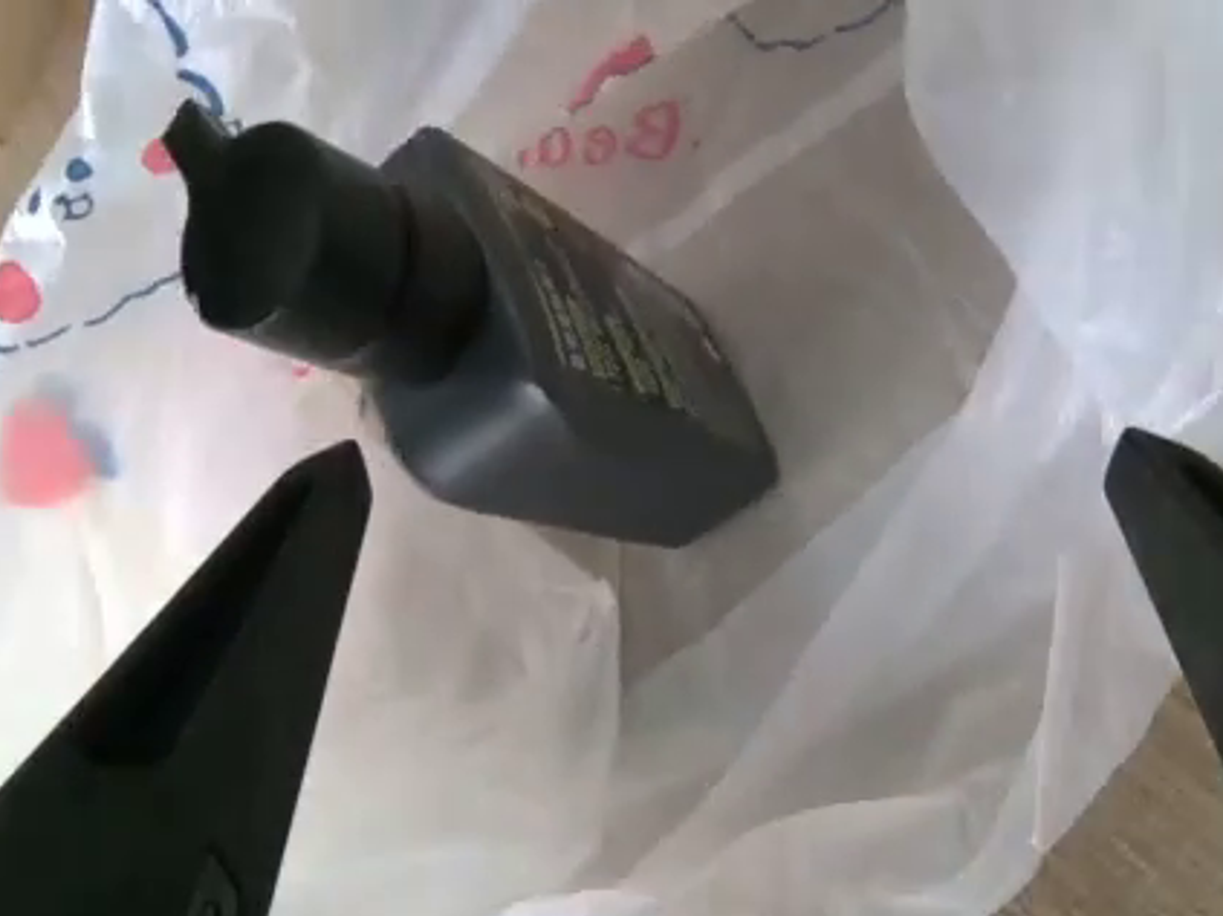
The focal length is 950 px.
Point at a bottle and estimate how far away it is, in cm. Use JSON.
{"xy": [403, 273], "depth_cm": 14.0}
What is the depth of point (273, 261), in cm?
13.0
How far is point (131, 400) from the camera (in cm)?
20.5
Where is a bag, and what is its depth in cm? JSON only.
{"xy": [704, 790], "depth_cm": 20.4}
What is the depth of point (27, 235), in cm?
16.9
